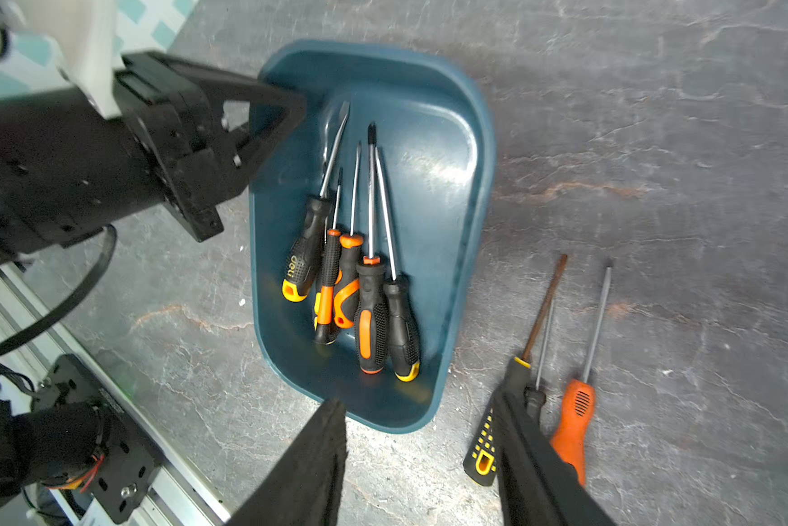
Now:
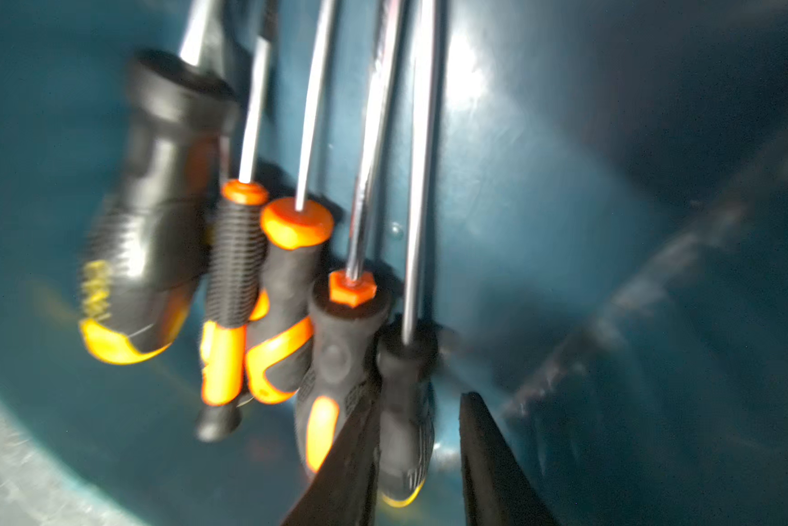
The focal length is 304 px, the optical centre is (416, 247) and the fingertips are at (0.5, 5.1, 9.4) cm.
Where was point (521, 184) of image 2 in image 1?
[421, 210]
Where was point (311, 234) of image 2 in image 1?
[355, 241]
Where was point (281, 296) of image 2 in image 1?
[346, 267]
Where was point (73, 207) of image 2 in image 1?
[285, 244]
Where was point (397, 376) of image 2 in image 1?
[393, 294]
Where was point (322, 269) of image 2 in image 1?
[360, 259]
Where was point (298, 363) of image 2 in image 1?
[353, 300]
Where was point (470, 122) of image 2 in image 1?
[400, 198]
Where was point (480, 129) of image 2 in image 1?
[404, 196]
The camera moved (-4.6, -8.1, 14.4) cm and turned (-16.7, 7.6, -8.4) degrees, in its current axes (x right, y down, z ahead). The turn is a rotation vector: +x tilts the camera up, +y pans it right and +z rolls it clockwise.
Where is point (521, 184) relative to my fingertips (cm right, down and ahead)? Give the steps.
Match in image 1: (421, 210)
Lens distortion: small
Corrected for the turn = (421, 210) rotated by (16.7, -7.6, 8.4) degrees = (392, 112)
Parallax in x = 392 - 521 = -129 px
Pixels from centre = 392 - 416 = -24 px
Depth = (focal length · move right - pixels from centre · move ahead) / parallax = (304 · (-4.6) - (-24) · 14.4) / (-129) = (-1398.4 - (-345.6)) / (-129) = -1052.8 / (-129) = 8.2 cm
Right of the camera = (x - centre x) · depth / focal length = (521 - 416) · 8.2 / 304 = 2.8 cm
Down from the camera = (y - centre y) · depth / focal length = (184 - 247) · 8.2 / 304 = -1.7 cm
From the fingertips = (right, down, depth) - fingertips = (2.8, -1.7, 8.2) - (0.5, 5.1, 9.4) = (2.3, -6.8, -1.2) cm
Would the fingertips close on that exact spot? no
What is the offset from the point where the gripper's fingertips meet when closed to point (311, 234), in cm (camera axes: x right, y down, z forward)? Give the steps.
Match in image 1: (355, 241)
Lens distortion: small
Corrected for the turn = (355, 241) rotated by (16.7, -7.6, 8.4) degrees = (315, 134)
Parallax in y = 134 - 234 = -100 px
Pixels from centre = 134 - 247 = -113 px
Depth = (focal length · move down - pixels from centre · move ahead) / parallax = (304 · (-8.1) - (-113) · 14.4) / (-100) = (-2462.4 - (-1627.2)) / (-100) = -835.2 / (-100) = 8.4 cm
Right of the camera = (x - centre x) · depth / focal length = (311 - 416) · 8.4 / 304 = -2.9 cm
Down from the camera = (y - centre y) · depth / focal length = (234 - 247) · 8.4 / 304 = -0.4 cm
From the fingertips = (right, down, depth) - fingertips = (-2.9, -0.4, 8.4) - (0.5, 5.1, 9.4) = (-3.4, -5.5, -1.0) cm
Would the fingertips close on that exact spot? no
